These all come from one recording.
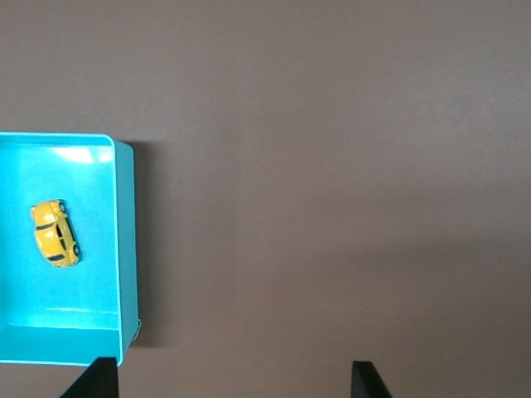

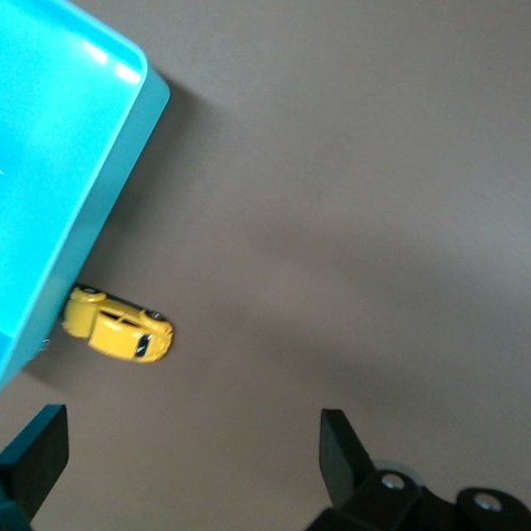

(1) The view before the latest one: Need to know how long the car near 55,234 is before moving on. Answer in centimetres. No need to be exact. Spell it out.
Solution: Ten centimetres.
